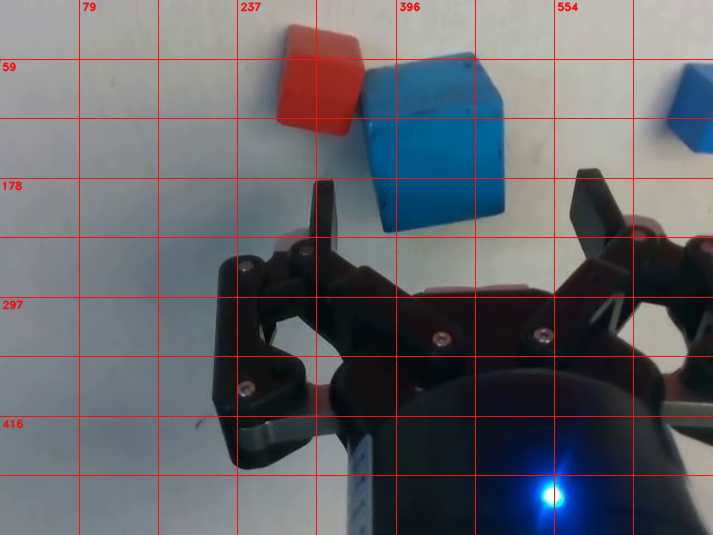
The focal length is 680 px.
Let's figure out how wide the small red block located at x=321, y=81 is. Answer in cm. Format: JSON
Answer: {"estimate_cm": 3.0}
